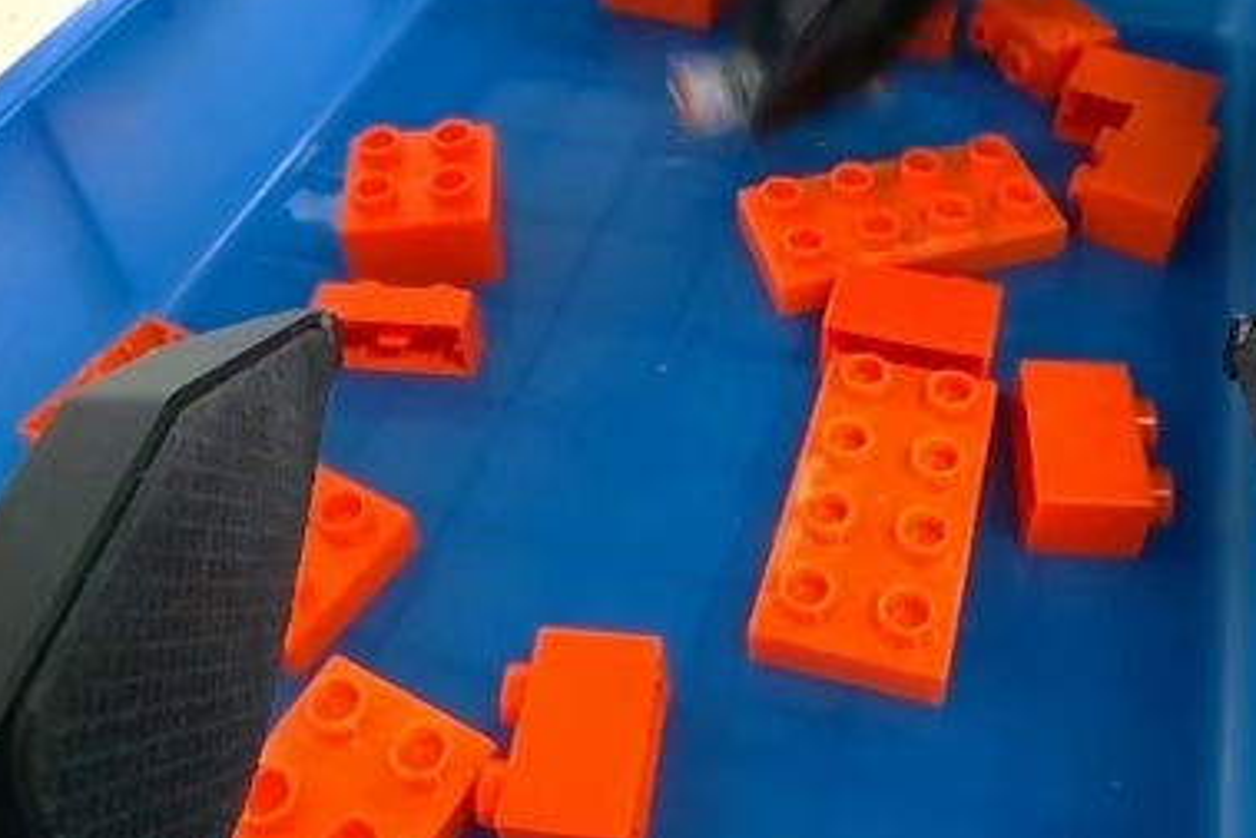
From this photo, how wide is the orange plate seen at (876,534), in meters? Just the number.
0.03
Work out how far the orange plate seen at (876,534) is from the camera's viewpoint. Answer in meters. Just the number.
0.21
